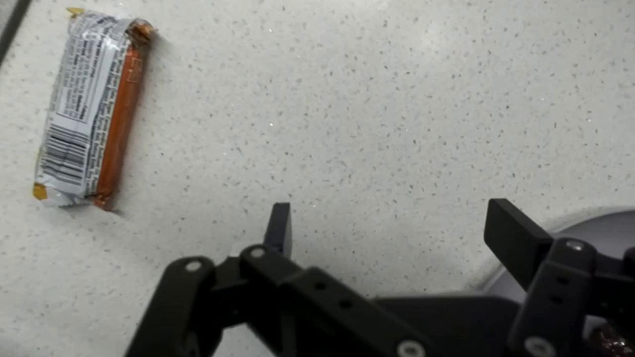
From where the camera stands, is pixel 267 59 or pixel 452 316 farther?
pixel 267 59

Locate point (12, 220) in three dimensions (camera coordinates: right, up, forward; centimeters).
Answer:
(-20.4, -2.7, 24.1)

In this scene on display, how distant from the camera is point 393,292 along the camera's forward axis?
0.274 m

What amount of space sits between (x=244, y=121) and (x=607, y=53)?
0.254 meters

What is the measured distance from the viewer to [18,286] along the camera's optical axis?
250mm

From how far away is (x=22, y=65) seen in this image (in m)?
0.223

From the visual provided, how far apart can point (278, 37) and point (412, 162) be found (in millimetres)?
123

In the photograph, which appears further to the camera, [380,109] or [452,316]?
[380,109]

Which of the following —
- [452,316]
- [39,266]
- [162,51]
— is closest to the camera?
[452,316]

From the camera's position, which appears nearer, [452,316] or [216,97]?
[452,316]

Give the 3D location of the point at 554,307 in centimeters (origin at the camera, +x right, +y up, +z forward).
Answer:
(5.4, -2.9, 8.3)

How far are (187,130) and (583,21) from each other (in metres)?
0.275

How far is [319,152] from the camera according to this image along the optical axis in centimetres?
24.9

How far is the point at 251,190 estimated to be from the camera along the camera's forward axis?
25.0cm

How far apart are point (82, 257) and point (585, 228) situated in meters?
0.366

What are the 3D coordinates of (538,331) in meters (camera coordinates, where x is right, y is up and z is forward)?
(0.044, -0.031, 0.074)

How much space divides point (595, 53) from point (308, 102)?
0.201m

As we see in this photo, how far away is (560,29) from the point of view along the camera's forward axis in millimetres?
246

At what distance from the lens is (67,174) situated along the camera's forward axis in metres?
0.221

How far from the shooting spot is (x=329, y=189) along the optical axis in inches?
10.02

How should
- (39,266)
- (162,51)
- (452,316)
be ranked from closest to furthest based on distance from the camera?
(452,316), (162,51), (39,266)

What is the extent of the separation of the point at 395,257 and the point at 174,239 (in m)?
0.158

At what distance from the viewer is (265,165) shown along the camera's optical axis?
0.248 metres
